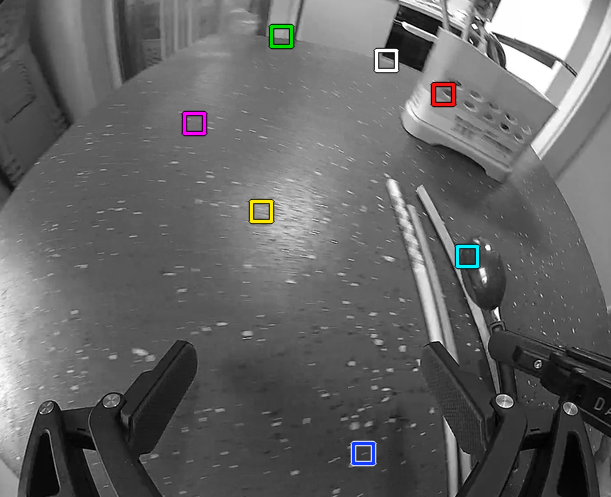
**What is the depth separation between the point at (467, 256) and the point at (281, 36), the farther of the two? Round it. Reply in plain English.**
The distance from the camera to the point at (281, 36) exceeds that to the point at (467, 256) by 33 cm.

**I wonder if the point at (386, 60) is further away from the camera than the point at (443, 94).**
yep

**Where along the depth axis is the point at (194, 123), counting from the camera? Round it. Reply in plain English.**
The distance between the camera and the point at (194, 123) comes out to 22 cm.

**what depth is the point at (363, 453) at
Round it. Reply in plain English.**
Measured from the camera, the point at (363, 453) is 10 cm away.

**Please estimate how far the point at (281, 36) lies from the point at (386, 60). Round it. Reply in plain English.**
Between the point at (281, 36) and the point at (386, 60), the distance is 147 cm.

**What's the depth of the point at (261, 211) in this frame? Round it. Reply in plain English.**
The point at (261, 211) lies at roughly 17 cm from the camera.

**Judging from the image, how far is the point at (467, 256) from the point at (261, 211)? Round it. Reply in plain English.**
The direct distance between the point at (467, 256) and the point at (261, 211) works out to 14 cm.

